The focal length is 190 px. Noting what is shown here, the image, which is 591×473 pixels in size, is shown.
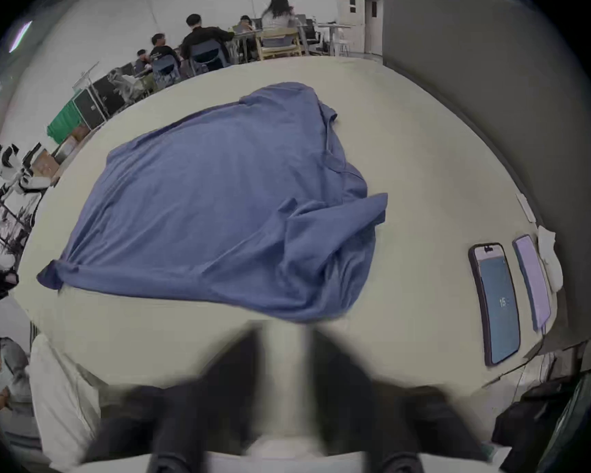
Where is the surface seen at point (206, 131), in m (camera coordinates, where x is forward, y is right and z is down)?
(0.381, -0.203, -0.248)

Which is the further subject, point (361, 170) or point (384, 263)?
point (361, 170)

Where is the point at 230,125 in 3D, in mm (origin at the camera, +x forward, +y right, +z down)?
(378, -142, -250)

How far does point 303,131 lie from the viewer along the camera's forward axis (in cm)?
32.2

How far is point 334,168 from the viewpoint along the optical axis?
0.267 meters

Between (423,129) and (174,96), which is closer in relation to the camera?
(423,129)

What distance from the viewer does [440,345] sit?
14.5 cm

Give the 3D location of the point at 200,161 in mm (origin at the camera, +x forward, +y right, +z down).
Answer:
(314, -173, -141)

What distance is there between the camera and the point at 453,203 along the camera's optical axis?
0.763ft

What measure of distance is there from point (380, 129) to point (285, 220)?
29.3 centimetres

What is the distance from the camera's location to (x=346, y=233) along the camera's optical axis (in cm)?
17.5

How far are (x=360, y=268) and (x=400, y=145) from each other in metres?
0.265

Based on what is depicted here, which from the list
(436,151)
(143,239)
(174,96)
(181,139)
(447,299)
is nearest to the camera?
(447,299)

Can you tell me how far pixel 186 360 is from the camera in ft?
0.508

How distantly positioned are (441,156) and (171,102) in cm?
98.3

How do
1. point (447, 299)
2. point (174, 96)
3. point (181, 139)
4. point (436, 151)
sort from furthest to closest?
1. point (174, 96)
2. point (181, 139)
3. point (436, 151)
4. point (447, 299)

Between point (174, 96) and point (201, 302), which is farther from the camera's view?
point (174, 96)

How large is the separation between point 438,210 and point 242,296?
0.905 ft

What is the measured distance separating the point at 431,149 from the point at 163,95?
130.1 cm

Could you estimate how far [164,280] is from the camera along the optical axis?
0.194 metres

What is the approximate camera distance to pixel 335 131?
33.0 centimetres

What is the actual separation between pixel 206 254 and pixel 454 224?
330mm

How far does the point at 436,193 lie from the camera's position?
24.3cm
